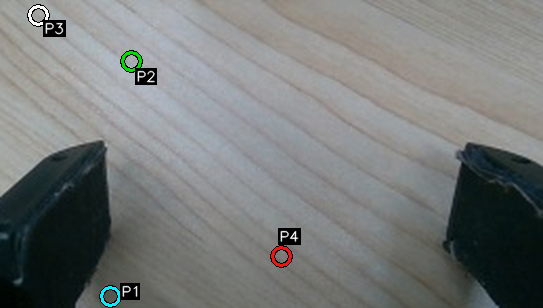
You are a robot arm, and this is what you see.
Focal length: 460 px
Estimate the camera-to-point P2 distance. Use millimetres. 123 mm
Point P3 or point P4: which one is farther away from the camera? Point P3
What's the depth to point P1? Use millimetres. 94 mm
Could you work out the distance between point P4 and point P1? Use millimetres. 38 mm
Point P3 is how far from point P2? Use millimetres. 34 mm
